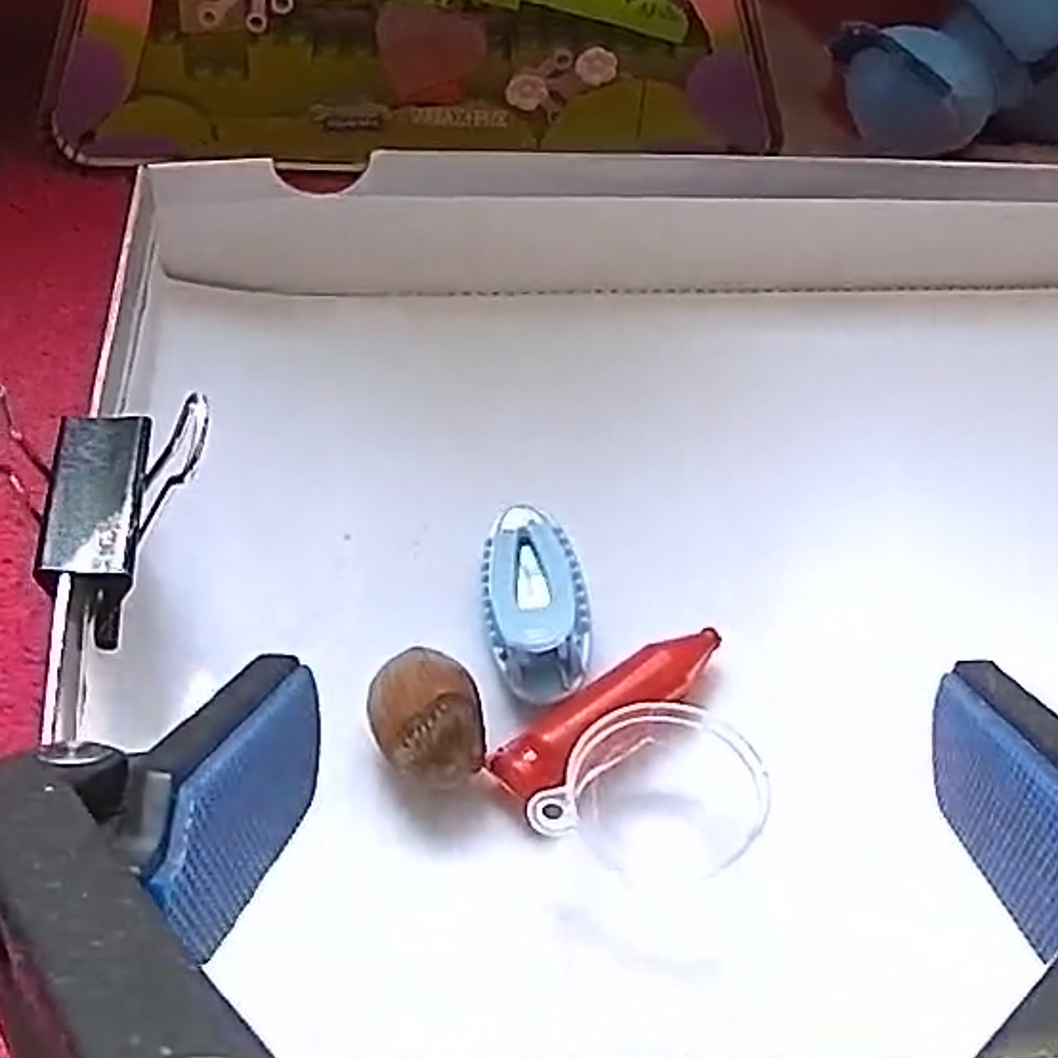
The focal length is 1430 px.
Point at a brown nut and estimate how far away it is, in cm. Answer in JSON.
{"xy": [424, 705], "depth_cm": 21.2}
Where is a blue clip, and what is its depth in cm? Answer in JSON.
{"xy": [529, 568], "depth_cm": 24.4}
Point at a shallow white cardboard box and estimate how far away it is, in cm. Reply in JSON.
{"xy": [869, 421], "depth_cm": 29.5}
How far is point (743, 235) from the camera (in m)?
0.314
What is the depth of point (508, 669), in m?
0.227
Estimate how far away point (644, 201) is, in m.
0.306
